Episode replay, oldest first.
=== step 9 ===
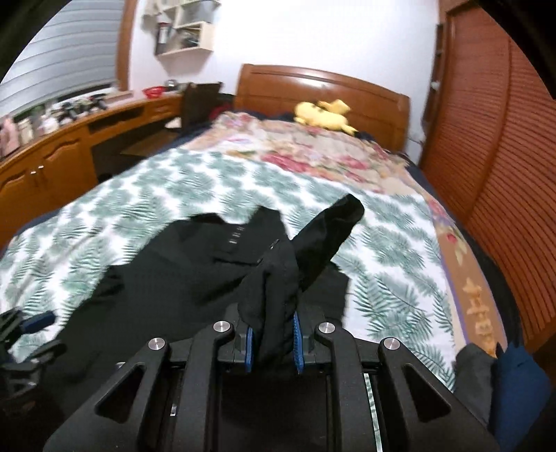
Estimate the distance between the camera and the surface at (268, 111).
Approx. 1.56 metres
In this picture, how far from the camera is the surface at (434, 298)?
Approx. 0.37 metres
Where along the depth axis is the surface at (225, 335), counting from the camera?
Approx. 0.08 metres
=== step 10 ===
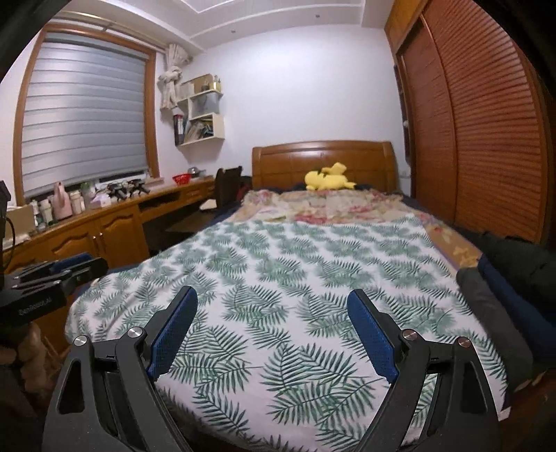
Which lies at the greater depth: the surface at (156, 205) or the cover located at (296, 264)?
The surface at (156, 205)
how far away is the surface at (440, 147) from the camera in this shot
Approx. 0.98 metres
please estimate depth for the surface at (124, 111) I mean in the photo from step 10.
Approx. 1.42 metres
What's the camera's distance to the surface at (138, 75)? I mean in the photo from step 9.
Approx. 1.27 metres
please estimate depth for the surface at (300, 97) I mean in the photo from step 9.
Approx. 1.47 metres
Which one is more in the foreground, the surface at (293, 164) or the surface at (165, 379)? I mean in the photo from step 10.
The surface at (165, 379)
